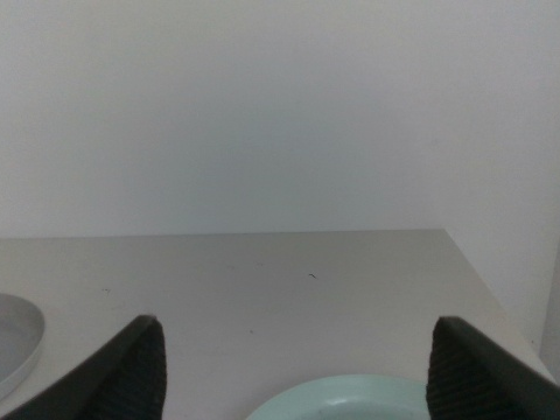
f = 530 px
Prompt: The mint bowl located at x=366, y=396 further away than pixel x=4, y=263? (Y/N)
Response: N

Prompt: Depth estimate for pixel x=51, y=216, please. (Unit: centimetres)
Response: 67.0

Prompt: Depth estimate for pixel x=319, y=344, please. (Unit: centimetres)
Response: 44.9

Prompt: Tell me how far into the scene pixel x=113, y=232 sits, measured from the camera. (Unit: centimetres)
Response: 67.6

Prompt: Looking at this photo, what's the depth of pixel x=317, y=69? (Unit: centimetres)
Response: 60.2

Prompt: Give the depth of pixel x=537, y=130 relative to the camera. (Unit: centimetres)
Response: 62.8

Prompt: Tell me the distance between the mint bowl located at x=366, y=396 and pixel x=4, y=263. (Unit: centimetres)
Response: 44.1

